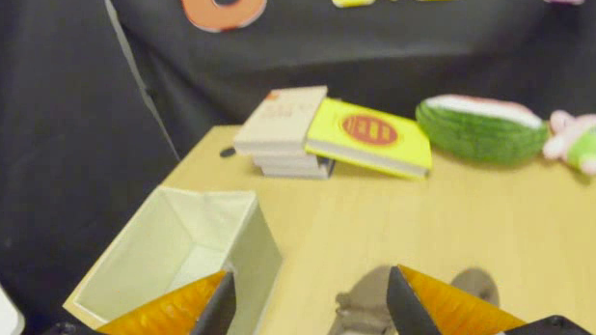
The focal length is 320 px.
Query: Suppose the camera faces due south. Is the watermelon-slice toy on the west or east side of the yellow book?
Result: west
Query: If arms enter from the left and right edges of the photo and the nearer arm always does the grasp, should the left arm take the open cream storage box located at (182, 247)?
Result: yes
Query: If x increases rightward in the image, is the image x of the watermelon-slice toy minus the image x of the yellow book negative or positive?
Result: positive
